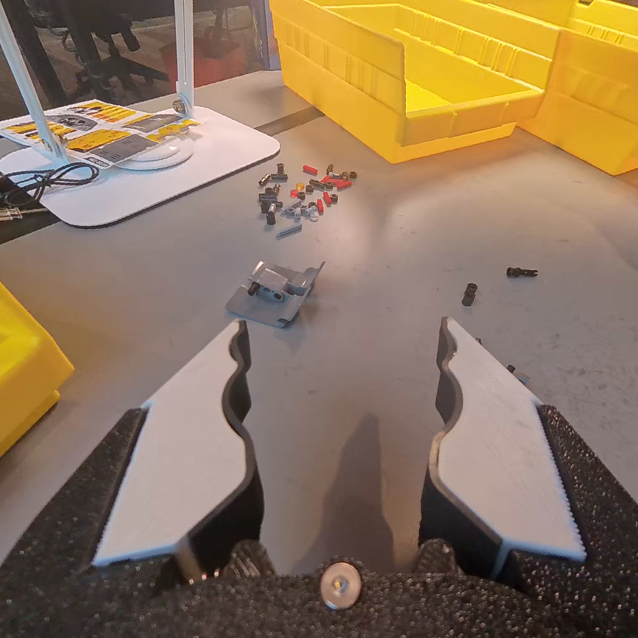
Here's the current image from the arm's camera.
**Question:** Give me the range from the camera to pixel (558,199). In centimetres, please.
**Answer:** It's about 35.9 centimetres away.

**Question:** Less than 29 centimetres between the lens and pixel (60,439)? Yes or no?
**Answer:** yes

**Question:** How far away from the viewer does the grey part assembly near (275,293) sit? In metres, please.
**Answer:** Around 0.259 metres.

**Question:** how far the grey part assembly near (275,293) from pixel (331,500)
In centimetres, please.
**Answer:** Approximately 14.4 centimetres.

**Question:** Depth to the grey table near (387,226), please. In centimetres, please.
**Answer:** Somewhere near 32.4 centimetres.

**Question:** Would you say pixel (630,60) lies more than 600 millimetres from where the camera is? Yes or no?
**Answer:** no

